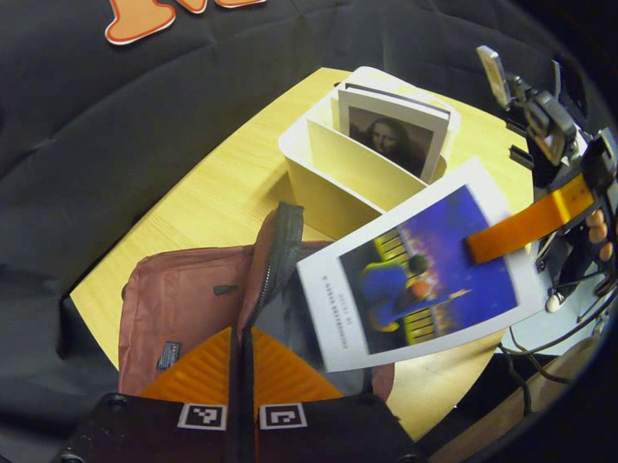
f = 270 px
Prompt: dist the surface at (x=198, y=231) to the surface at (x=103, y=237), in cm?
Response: 20.2 centimeters.

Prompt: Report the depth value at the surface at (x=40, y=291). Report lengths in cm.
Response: 29.6 centimeters.

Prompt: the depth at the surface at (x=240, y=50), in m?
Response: 0.416 meters.

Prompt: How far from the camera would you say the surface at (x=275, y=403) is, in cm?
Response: 7.5 centimeters.

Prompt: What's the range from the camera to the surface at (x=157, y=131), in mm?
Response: 385 millimeters.

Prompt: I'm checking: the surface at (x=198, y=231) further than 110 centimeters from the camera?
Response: No.

